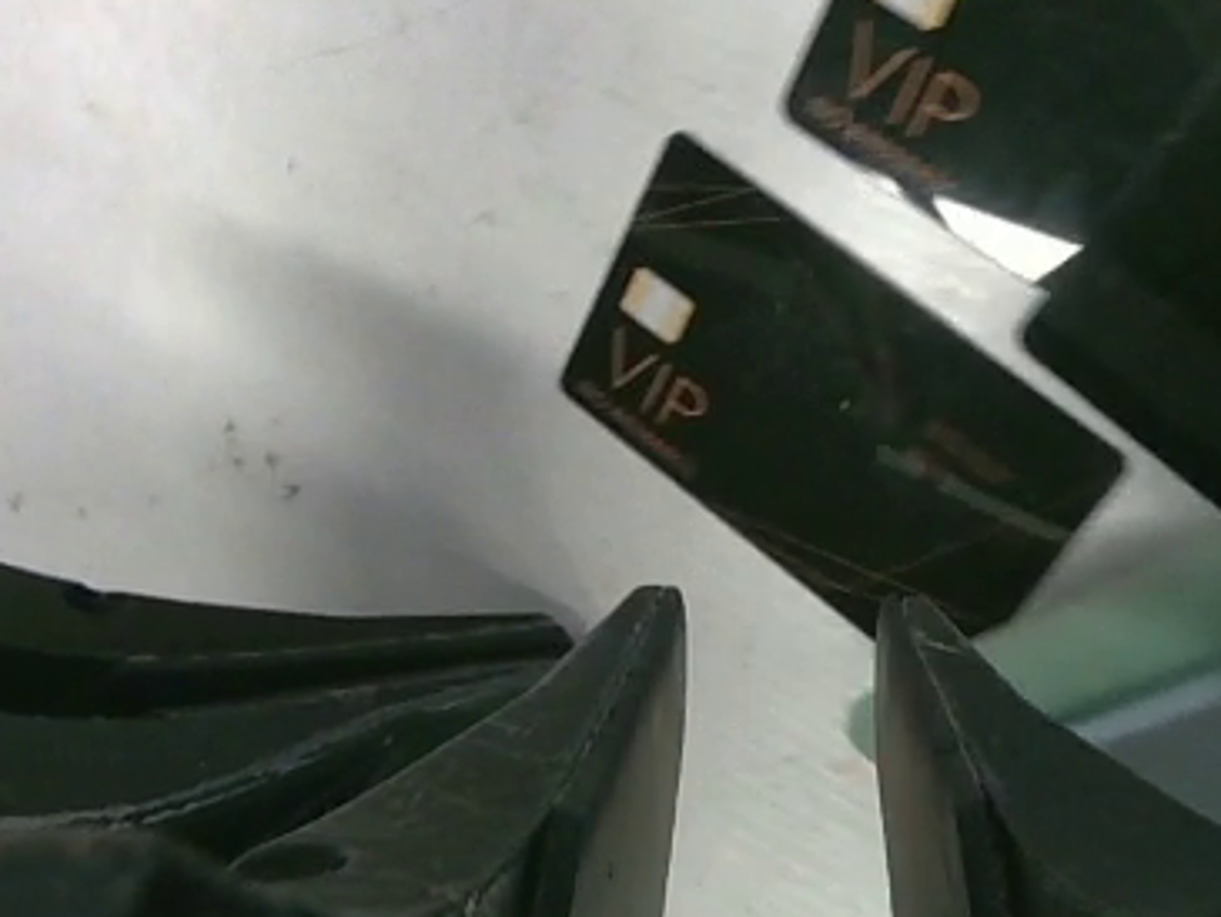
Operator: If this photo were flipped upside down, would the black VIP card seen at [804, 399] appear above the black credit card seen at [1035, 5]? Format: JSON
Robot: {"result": "yes"}
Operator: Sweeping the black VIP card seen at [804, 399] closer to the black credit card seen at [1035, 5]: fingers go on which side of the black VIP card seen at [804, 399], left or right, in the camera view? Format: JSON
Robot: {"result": "left"}
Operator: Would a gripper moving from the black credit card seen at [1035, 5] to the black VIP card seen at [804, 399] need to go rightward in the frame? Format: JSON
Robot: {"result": "no"}
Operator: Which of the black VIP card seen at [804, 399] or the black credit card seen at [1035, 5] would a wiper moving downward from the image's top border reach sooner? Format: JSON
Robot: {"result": "the black credit card"}
